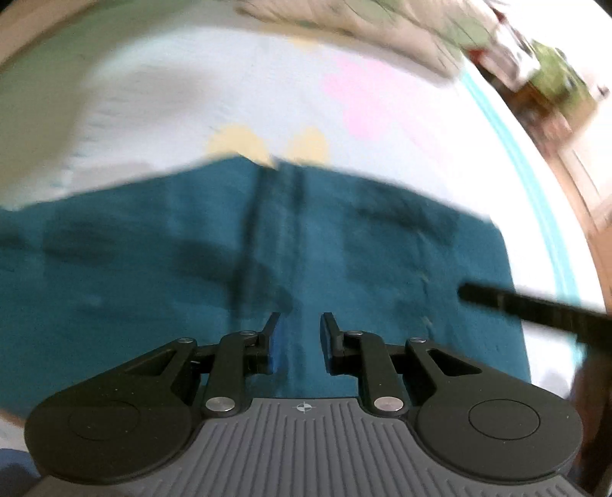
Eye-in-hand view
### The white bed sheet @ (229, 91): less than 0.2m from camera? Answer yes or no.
No.

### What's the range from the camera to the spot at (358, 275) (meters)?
0.234m.

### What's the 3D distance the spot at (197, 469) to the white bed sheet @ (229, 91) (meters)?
0.370m.

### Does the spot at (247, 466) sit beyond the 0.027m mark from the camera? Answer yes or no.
Yes.

